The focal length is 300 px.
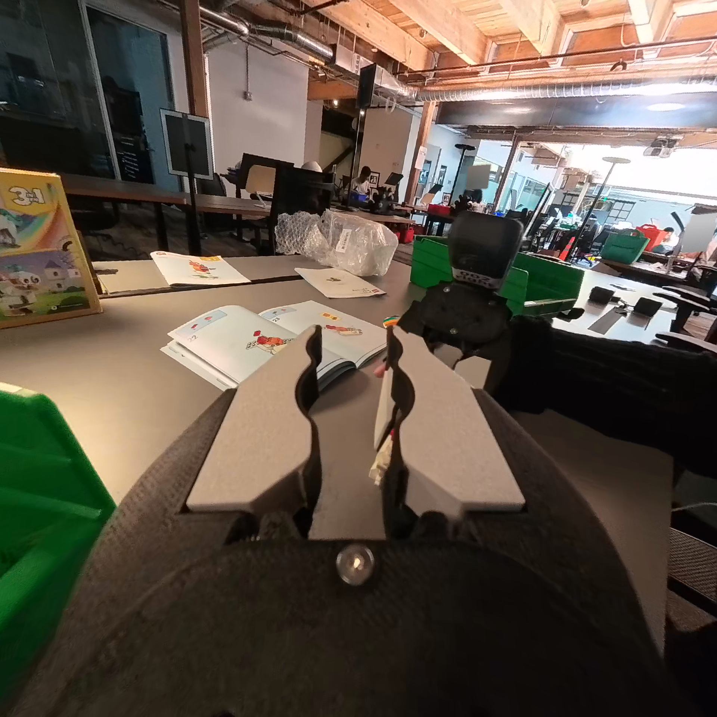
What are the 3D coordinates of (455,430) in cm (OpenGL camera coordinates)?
(2.6, -1.9, -8.0)

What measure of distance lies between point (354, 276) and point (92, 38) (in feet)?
20.834

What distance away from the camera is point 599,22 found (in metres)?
4.071

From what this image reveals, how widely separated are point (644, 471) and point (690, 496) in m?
0.352

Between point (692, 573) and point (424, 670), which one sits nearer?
point (424, 670)

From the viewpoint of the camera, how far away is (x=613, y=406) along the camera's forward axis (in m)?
0.300

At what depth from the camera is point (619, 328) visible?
1.029m

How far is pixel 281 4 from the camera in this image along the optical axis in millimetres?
4148

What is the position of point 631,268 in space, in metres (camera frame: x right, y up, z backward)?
(2.784, 0.919, -3.066)

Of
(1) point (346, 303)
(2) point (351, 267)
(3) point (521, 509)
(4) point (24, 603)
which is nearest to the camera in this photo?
(3) point (521, 509)

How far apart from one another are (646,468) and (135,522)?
0.383m

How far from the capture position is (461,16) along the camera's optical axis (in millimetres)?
4543

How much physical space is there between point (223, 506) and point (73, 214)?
117.04 inches

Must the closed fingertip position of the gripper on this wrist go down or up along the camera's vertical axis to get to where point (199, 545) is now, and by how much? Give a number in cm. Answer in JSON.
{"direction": "down", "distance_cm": 5.0}

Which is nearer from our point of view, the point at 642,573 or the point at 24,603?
the point at 24,603

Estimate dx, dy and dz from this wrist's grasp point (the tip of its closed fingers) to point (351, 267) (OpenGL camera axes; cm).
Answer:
(-1.5, 18.3, -49.9)

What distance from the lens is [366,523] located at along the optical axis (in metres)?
0.189

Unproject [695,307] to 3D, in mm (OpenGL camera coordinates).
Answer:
(1860, 283, -1660)

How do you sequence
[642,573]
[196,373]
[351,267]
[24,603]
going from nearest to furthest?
[24,603] < [642,573] < [196,373] < [351,267]

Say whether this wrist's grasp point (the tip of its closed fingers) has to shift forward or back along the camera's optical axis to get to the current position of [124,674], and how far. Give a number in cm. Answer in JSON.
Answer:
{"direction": "back", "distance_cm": 11.3}

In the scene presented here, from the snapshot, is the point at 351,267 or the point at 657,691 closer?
the point at 657,691

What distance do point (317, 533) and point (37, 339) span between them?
0.340 metres

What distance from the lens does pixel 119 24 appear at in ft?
13.666

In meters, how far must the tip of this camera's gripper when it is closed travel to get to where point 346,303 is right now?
0.379

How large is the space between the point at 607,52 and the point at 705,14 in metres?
0.967

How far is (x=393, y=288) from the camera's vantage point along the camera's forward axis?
64.4cm

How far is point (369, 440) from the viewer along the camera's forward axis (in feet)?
0.821
